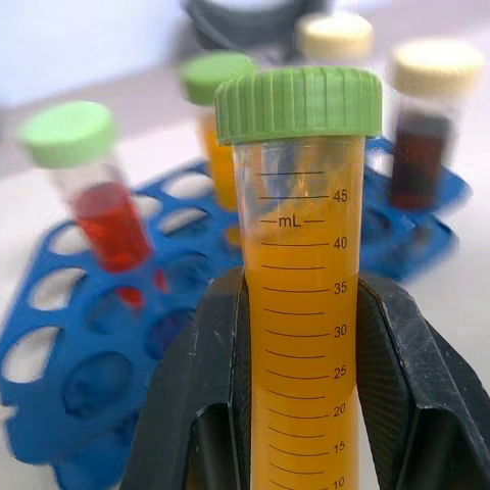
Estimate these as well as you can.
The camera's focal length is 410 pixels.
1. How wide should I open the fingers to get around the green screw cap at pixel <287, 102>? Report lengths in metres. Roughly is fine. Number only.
0.01
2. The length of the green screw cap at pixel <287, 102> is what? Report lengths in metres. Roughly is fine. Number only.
0.03
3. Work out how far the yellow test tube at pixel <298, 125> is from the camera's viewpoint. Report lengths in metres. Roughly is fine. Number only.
0.07
